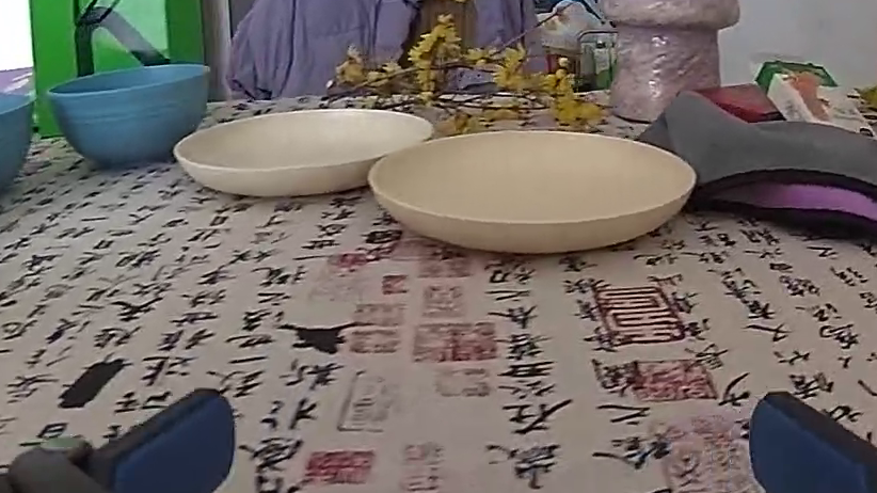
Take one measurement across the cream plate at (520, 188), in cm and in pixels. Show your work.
True size ≈ 18.4 cm
Edge pixels: (373, 192), (690, 192)
Apparent size = 690 − 373 = 317 px
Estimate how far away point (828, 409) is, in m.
0.269
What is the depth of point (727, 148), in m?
0.470
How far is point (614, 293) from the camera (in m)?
0.374
